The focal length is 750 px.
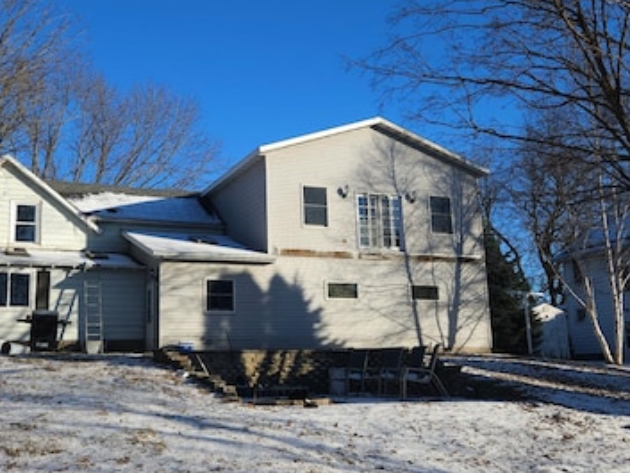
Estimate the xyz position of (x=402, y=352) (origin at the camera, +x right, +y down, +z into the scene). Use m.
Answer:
(1.87, 2.50, 16.35)

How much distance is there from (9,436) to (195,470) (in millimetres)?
2384

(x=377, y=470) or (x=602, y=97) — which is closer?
(x=377, y=470)

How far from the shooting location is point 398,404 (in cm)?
1220

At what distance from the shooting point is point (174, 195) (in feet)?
82.7

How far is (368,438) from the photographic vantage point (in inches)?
368

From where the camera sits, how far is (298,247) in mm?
20663

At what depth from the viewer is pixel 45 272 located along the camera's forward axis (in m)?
19.5

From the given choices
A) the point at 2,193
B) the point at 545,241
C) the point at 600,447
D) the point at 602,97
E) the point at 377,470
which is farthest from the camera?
the point at 545,241

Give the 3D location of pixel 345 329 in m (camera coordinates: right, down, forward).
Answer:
(0.83, 2.56, 20.88)

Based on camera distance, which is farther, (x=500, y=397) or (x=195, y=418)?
(x=500, y=397)

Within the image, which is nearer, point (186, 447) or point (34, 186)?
point (186, 447)

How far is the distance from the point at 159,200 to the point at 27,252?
5.20 m

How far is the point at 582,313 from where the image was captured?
3203cm

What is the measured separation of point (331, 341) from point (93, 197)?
30.1 ft

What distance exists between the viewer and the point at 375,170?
22.0 metres

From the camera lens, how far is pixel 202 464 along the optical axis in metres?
7.50

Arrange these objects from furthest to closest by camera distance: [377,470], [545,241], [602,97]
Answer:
1. [545,241]
2. [602,97]
3. [377,470]

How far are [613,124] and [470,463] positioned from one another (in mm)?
9624

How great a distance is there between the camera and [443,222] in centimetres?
2267

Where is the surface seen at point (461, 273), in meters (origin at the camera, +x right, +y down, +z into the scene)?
(4.34, 1.11, 22.62)

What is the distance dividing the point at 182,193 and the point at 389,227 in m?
7.69

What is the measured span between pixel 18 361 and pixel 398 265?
1102 centimetres
